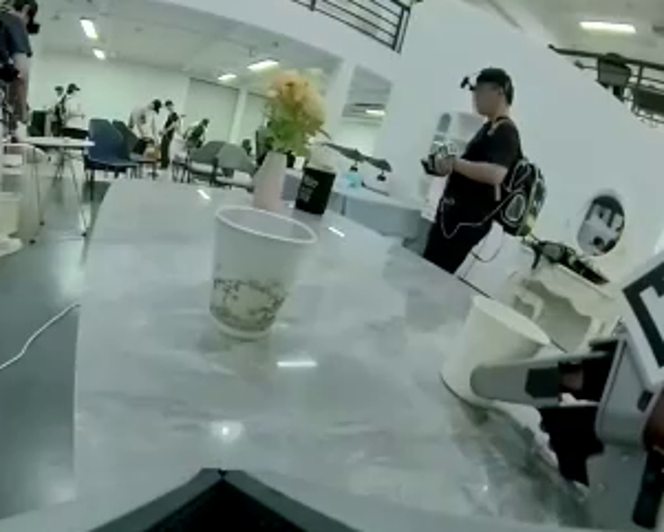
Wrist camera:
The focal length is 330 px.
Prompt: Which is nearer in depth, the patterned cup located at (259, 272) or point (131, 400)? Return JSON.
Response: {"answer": "point (131, 400)"}

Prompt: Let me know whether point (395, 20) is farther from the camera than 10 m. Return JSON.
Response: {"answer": false}

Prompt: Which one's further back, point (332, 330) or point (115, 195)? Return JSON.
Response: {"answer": "point (115, 195)"}

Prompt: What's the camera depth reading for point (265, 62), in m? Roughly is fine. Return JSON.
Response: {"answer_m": 4.97}

